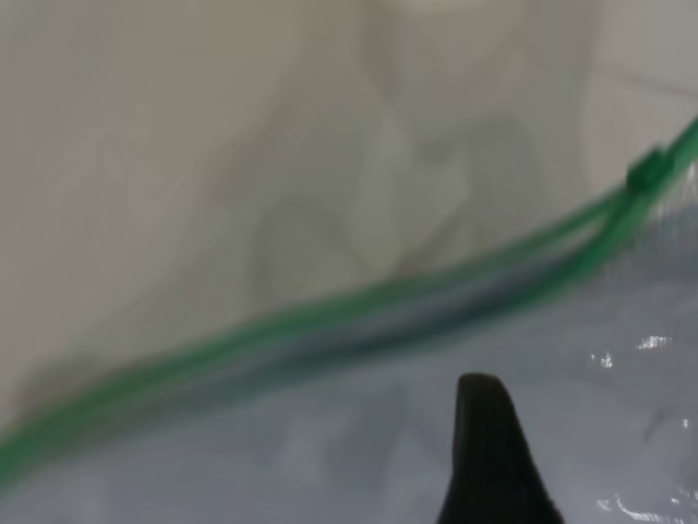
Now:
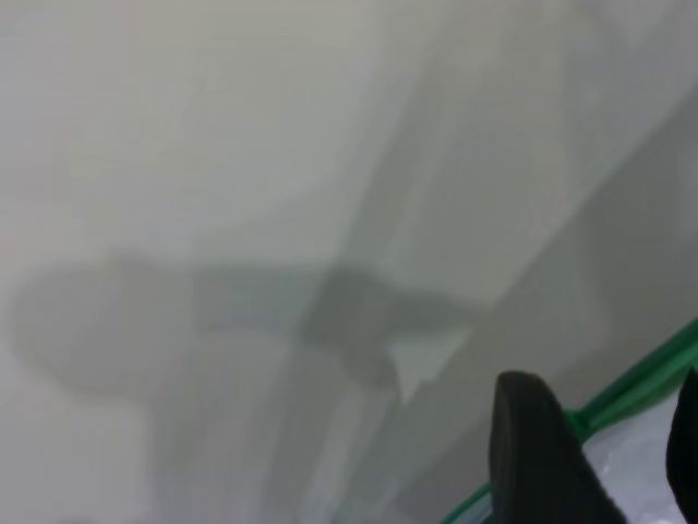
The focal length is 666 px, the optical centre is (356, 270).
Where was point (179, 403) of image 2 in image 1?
out of view
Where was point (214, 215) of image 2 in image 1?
out of view
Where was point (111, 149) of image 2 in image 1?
out of view
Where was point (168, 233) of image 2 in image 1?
out of view
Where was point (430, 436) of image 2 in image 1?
out of view
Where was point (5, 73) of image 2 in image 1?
out of view
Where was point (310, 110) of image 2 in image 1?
[52, 354]
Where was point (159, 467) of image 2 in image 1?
out of view
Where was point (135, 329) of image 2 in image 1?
out of view
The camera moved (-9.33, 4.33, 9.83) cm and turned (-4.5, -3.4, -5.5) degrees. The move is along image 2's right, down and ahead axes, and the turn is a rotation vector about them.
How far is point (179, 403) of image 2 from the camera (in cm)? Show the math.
Match in image 1: out of view, so can't triangulate
Depth ≈ 16.6 cm
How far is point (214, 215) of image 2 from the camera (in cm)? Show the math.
Match in image 1: out of view, so can't triangulate
Depth ≈ 16.9 cm
